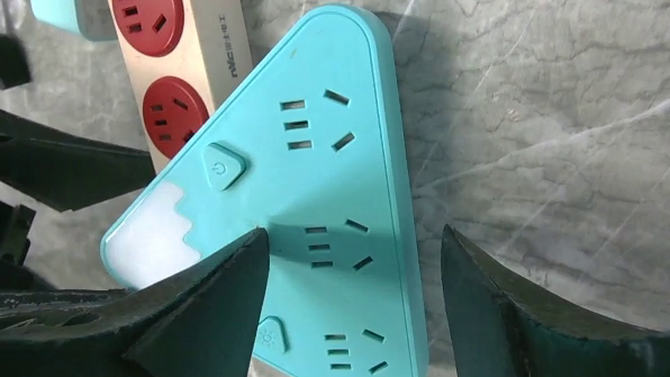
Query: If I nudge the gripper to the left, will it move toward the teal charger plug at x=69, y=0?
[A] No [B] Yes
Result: [B]
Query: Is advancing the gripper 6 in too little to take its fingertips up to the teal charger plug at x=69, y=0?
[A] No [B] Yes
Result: [A]
